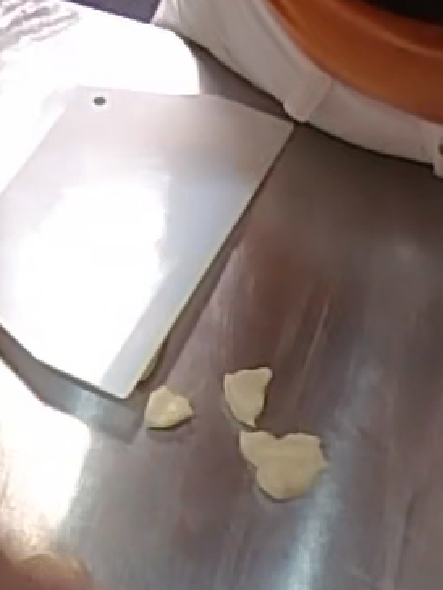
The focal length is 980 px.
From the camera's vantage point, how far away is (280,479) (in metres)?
0.422

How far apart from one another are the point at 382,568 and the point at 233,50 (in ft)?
0.938

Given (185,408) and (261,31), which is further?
(261,31)

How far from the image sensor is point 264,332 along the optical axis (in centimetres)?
47.5

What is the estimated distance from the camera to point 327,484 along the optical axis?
1.412 ft

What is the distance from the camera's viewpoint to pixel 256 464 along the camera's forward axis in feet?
1.406

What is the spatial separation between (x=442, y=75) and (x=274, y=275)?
0.121 metres

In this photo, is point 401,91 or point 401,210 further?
point 401,210

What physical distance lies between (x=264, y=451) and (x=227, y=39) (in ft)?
0.772

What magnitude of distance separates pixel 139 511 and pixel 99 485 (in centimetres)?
2.2

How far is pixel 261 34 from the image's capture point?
0.512m

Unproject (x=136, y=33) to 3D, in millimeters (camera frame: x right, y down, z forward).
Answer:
(-52, -159, 620)

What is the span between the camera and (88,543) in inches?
16.09

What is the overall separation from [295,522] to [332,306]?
0.115 meters

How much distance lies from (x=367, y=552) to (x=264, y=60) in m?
0.256

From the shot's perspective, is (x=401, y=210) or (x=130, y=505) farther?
(x=401, y=210)

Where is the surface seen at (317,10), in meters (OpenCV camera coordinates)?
(0.041, -0.123, 0.448)

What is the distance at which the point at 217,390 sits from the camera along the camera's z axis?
1.484ft

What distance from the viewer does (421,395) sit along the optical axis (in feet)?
1.515

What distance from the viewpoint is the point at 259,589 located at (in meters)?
0.405

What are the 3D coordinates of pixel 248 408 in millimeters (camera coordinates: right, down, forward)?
(12, 51, 444)
